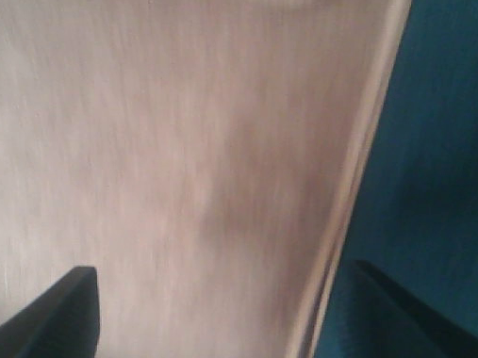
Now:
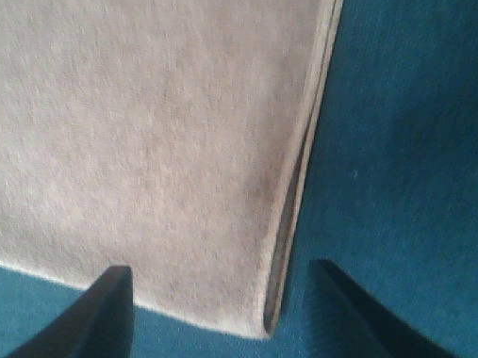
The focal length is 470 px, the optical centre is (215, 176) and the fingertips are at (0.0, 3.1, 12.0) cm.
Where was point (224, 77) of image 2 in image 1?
[246, 189]
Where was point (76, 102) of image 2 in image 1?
[87, 194]
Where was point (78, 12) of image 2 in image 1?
[99, 107]
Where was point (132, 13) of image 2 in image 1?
[154, 114]
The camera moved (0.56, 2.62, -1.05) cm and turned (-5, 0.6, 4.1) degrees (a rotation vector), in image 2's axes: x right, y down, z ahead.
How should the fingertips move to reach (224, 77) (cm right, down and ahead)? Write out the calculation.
Match in image 1: (246, 189)
Lens distortion: small
Without the rotation = (246, 189) rotated by (5, -0.6, -4.1) degrees = (240, 146)
Shift in y = 146 - 77 = 69 px
Pixels from centre = 146 - 176 = -30 px
Depth = (focal length * move down - pixels from centre * move ahead) / shift = (470 * 2.62 - (-30) * (-1.05)) / 69 = (1231.4 - 31.5) / 69 = 1199.9 / 69 = 17.4 cm
Right of the camera = (x - centre x) * depth / focal length = (224 - 215) * 17.4 / 470 = 0.3 cm
Down from the camera = (y - centre y) * depth / focal length = (77 - 176) * 17.4 / 470 = -3.7 cm
From the fingertips = (right, down, depth) - fingertips = (0.3, -3.7, 17.4) - (0.0, 3.1, 12.0) = (0.3, -6.8, 5.4) cm
Between the fingers? no
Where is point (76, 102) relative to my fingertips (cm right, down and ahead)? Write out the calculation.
Match in image 1: (87, 194)
Lens distortion: small
Without the rotation = (87, 194) rotated by (5, -0.6, -4.1) degrees = (82, 162)
Shift in y = 162 - 102 = 60 px
Pixels from centre = 162 - 176 = -14 px
Depth = (focal length * move down - pixels from centre * move ahead) / shift = (470 * 2.62 - (-14) * (-1.05)) / 60 = (1231.4 - 14.7) / 60 = 1216.7 / 60 = 20.3 cm
Right of the camera = (x - centre x) * depth / focal length = (76 - 215) * 20.3 / 470 = -6.0 cm
Down from the camera = (y - centre y) * depth / focal length = (102 - 176) * 20.3 / 470 = -3.2 cm
From the fingertips = (right, down, depth) - fingertips = (-6.0, -3.2, 20.3) - (0.0, 3.1, 12.0) = (-6.0, -6.3, 8.3) cm
Between the fingers? no
